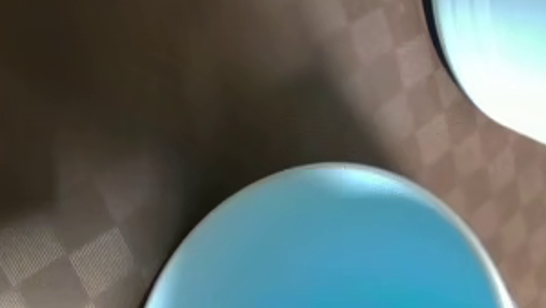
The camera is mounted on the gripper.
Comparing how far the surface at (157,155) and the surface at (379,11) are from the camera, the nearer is the surface at (157,155).
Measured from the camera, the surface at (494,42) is 148 mm away.
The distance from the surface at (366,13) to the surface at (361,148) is 35 mm.
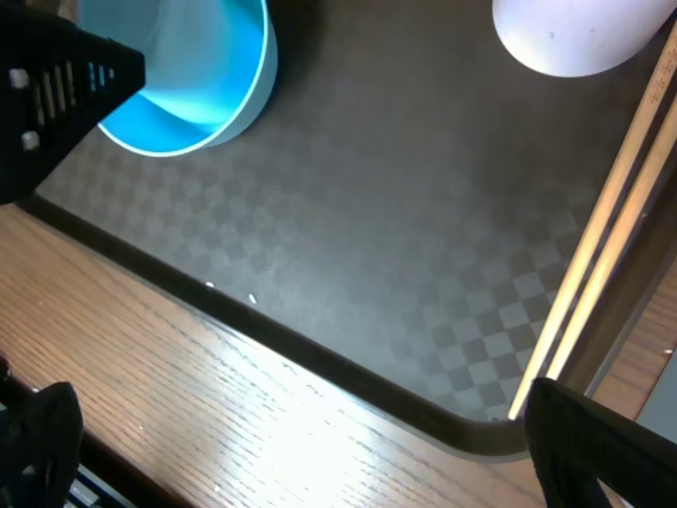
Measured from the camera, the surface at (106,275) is 309 mm away.
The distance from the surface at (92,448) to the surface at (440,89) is 343 mm.
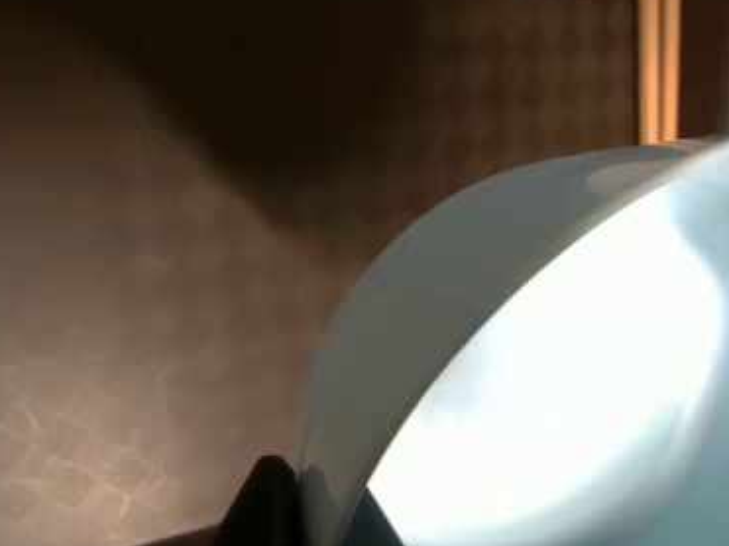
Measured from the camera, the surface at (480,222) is 94 mm away.
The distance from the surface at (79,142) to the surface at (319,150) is 77 mm.
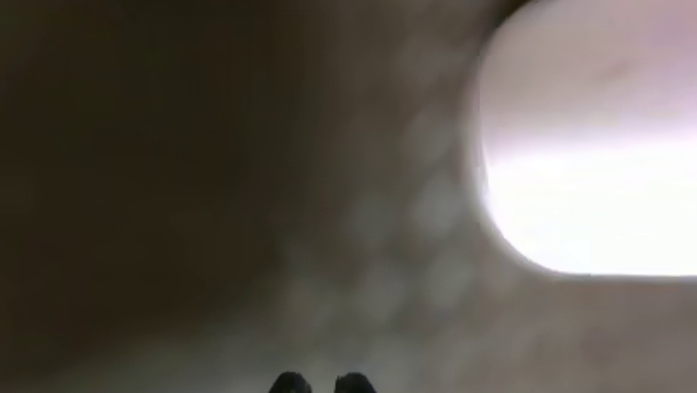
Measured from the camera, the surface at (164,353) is 114 mm away.
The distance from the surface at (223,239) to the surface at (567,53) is 82 mm.
